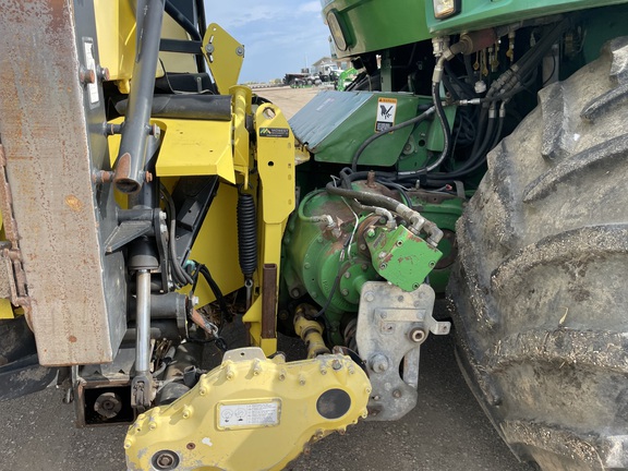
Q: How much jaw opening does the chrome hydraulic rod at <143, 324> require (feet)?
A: 0.1
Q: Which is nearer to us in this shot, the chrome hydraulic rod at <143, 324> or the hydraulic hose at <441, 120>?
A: chrome hydraulic rod
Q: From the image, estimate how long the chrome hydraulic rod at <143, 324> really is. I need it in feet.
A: 0.8
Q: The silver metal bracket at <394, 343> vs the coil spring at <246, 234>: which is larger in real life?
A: silver metal bracket
